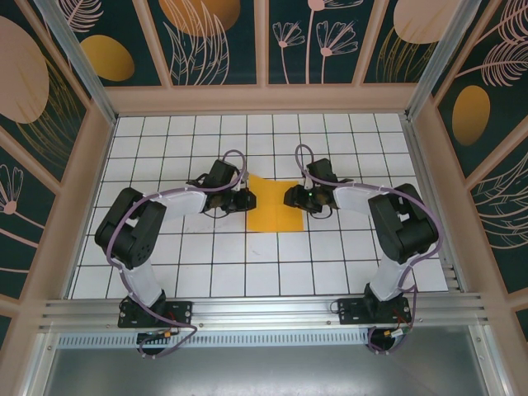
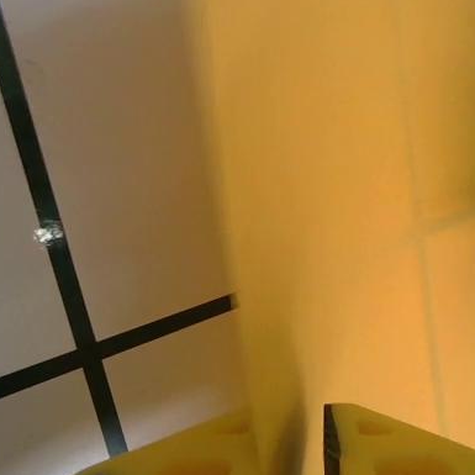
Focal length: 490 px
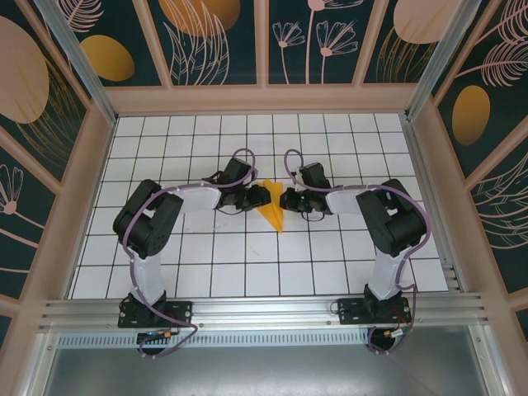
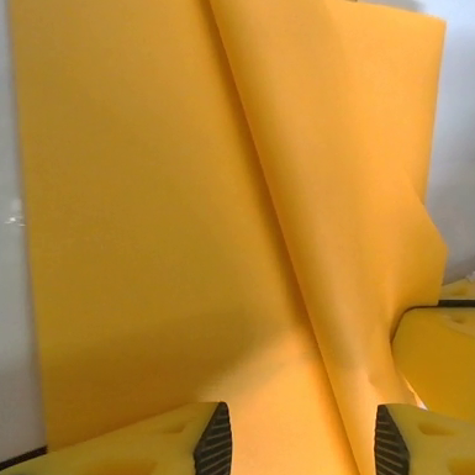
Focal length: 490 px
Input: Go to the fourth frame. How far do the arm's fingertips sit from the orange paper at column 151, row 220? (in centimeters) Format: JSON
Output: {"result_cm": 4.8}
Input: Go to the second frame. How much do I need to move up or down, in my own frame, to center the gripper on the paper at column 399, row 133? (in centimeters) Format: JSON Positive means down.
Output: {"down_cm": -3.8}
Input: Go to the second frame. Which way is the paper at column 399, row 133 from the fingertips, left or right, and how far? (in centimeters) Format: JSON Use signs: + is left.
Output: {"left_cm": -2.8}
